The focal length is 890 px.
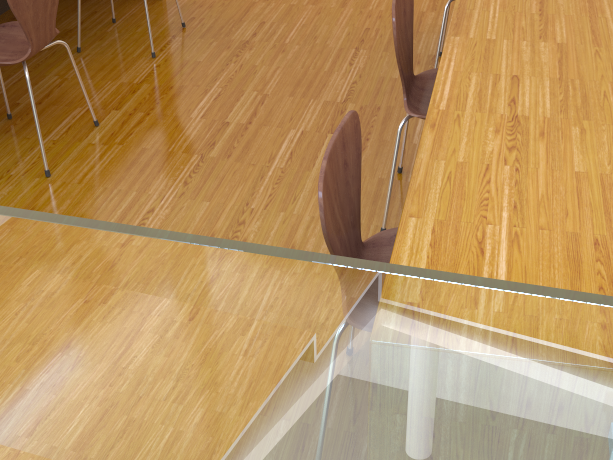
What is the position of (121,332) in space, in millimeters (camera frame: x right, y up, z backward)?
(-299, -166, -1444)

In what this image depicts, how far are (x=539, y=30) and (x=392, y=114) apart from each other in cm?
103

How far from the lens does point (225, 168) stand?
313 cm

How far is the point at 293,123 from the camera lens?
3.42m

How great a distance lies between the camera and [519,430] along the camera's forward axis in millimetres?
1306

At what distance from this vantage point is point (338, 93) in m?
3.66

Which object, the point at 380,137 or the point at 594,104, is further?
the point at 380,137

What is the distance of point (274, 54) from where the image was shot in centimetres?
404

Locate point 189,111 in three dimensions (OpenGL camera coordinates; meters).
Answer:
(-0.46, 0.47, -3.54)

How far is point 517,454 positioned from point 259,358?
421mm

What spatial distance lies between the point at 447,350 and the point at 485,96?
1020mm

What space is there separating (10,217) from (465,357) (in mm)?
722

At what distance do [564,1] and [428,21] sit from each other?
1.70m

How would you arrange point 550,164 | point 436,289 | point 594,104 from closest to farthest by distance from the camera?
point 436,289
point 550,164
point 594,104

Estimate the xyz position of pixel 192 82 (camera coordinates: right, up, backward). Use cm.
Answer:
(-48, 62, -378)

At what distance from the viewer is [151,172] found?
3113 mm

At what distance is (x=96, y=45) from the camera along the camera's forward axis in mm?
4178

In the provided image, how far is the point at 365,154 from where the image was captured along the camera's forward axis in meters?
3.19

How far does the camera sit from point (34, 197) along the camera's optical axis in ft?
9.79

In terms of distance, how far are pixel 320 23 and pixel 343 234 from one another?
2.79m

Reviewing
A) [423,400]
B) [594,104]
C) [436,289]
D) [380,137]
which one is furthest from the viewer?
[380,137]

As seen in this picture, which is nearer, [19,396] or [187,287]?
[187,287]

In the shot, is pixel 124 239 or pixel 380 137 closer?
pixel 124 239
